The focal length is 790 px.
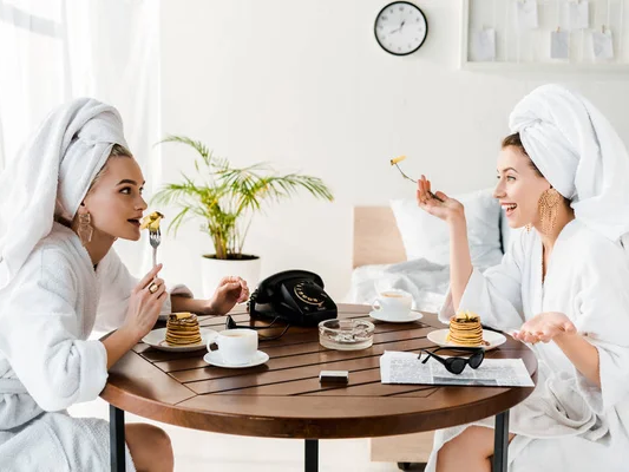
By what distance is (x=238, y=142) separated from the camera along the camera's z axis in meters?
4.49

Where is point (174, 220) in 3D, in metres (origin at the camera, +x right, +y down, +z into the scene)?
(-0.77, -0.09, 4.38)

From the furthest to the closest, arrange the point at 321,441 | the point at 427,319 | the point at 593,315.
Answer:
the point at 321,441 → the point at 427,319 → the point at 593,315

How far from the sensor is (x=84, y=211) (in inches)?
74.0

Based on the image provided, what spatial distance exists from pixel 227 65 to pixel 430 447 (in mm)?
2584

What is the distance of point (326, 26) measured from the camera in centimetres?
440

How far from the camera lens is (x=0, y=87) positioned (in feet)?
9.21

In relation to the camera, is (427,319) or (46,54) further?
(46,54)

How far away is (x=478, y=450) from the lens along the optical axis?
180 cm

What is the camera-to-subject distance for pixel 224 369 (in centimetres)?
161

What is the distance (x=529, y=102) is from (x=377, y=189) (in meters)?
2.45

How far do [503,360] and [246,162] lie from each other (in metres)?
2.99

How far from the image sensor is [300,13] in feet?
14.4

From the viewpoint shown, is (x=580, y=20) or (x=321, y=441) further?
(x=580, y=20)

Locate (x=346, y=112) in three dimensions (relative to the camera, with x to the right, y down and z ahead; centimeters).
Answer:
(18, -69, 446)

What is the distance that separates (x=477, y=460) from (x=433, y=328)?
358 millimetres

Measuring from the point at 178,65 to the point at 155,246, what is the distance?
2.75 m

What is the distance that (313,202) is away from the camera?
4.51 m

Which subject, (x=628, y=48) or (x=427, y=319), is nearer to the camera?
(x=427, y=319)

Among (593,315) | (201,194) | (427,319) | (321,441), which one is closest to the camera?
(593,315)

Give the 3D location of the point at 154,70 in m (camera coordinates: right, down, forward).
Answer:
(-0.91, -0.94, 4.53)

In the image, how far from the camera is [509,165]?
2077mm

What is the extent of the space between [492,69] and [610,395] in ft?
9.62
